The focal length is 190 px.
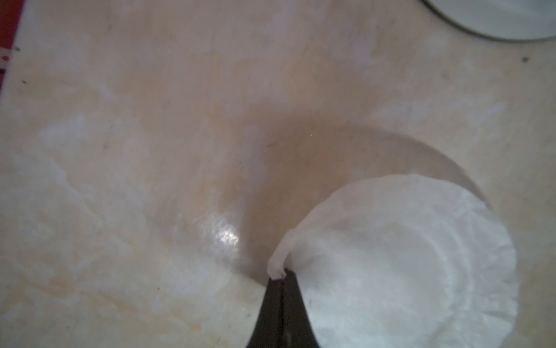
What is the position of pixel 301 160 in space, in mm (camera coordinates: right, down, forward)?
(9, -5, 86)

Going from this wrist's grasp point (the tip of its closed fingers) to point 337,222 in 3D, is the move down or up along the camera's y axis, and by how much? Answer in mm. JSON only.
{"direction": "up", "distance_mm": 29}

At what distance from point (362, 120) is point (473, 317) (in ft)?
0.34

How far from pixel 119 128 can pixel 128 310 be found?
0.295 feet

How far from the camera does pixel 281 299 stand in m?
0.07

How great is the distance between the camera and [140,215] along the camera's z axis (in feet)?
0.31

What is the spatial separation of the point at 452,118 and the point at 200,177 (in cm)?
11.0

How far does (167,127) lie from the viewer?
3.38 inches

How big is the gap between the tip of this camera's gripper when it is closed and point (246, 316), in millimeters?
28

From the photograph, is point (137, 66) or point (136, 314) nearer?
point (137, 66)

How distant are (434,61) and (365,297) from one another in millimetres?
102

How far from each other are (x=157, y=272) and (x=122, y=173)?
0.05m

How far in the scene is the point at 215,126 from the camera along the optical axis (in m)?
0.09

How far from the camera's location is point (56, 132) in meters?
0.09

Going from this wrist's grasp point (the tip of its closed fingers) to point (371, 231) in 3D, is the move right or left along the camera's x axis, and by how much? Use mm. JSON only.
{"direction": "right", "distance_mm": 41}

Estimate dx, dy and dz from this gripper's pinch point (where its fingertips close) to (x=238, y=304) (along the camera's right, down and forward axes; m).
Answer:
(-0.022, 0.014, 0.006)

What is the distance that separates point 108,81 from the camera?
8.3 cm

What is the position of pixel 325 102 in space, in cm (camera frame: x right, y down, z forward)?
(1.9, -2.7, 8.1)

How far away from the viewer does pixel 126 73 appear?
0.271 feet

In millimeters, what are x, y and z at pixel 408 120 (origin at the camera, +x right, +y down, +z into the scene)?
(53, -20, 81)

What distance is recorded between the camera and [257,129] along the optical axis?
0.277ft

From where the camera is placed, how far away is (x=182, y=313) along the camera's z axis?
4.07 inches

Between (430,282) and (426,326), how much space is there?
24 mm

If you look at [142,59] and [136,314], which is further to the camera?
[136,314]
